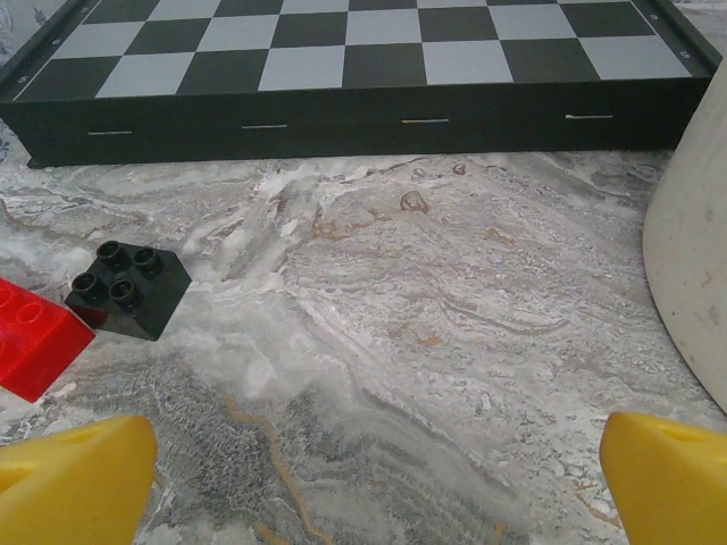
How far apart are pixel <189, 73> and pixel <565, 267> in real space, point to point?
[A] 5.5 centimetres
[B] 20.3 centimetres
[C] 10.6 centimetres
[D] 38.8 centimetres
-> [B]
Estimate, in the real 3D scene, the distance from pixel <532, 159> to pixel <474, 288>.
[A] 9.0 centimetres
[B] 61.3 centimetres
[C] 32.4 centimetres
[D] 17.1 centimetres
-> [A]
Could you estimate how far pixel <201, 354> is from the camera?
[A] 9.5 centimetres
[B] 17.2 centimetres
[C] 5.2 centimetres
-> [B]
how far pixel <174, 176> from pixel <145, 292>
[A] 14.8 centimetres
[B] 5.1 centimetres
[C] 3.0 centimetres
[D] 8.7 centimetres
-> [D]
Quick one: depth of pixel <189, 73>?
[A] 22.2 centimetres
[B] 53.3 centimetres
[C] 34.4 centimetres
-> [A]
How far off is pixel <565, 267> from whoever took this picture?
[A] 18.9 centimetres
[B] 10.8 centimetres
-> [A]
